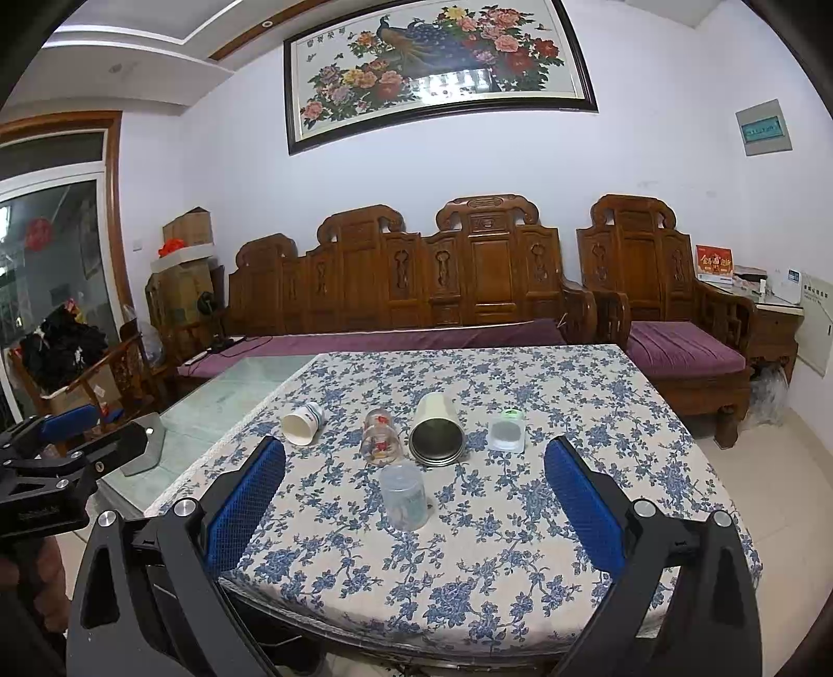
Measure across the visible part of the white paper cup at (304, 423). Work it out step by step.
Physical span ~ 6.6 cm
Opposite edges: (295, 409), (313, 438)
Apparent span = sqrt((313 - 295)**2 + (438 - 409)**2) = 34 px
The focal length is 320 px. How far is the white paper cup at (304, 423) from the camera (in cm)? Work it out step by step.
Distance = focal length * physical span / apparent span = 320 * 6.6 / 34 = 62.1 cm
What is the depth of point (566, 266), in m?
1.484
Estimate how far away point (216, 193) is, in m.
1.854
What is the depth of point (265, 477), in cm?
9.5
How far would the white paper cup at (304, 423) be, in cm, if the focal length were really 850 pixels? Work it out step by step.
Distance = focal length * physical span / apparent span = 850 * 6.6 / 34 = 165.0 cm
